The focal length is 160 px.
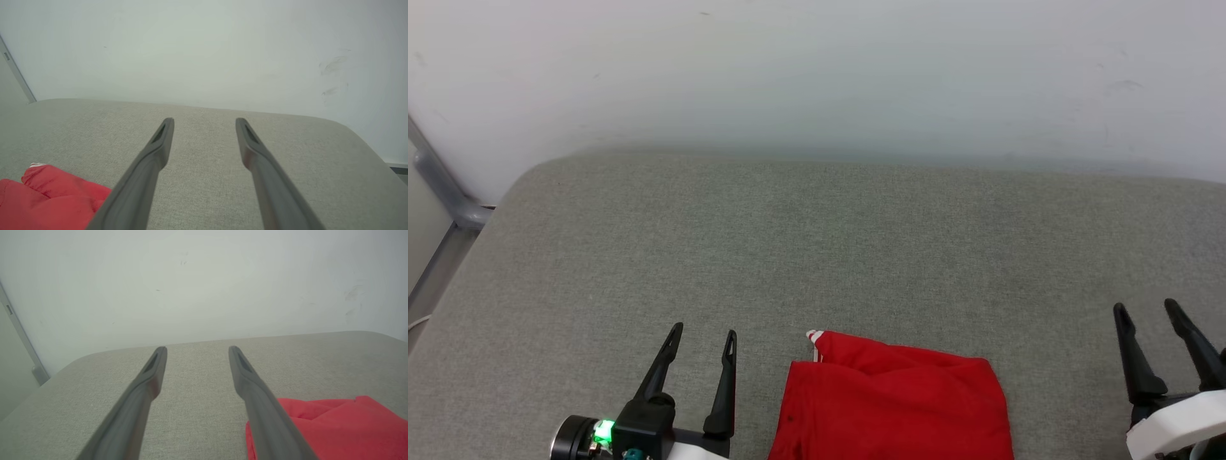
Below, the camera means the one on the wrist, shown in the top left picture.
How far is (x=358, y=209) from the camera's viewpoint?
0.707ft

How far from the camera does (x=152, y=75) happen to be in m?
0.640

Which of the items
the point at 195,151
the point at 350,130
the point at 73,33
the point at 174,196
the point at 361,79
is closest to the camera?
the point at 174,196

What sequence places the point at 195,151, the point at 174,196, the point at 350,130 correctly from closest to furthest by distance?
the point at 174,196 → the point at 195,151 → the point at 350,130

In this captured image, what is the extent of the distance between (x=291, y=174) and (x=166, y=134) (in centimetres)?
26.3

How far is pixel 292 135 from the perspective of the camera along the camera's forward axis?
0.358 metres

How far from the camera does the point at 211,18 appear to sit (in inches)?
19.77

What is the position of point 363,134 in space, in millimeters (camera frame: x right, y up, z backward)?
(630, -80, -592)

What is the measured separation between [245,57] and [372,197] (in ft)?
1.537

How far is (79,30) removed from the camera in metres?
0.605

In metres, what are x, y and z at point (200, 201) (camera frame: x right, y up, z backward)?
(-0.005, -0.128, -0.227)

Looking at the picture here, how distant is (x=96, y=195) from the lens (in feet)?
0.748

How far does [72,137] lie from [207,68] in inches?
17.77

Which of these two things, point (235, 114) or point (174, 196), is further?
point (235, 114)

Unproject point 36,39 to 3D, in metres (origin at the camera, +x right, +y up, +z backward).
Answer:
(-0.765, 0.337, -0.665)

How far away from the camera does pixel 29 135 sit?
36.1 cm

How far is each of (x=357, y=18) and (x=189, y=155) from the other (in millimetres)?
605

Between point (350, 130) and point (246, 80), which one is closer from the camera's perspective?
point (350, 130)

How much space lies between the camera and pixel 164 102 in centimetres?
69.1

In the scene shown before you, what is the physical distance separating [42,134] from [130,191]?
1.557ft

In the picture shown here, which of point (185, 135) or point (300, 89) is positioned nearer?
point (185, 135)

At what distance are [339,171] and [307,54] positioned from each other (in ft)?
1.261

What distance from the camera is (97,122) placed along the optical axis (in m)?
0.406
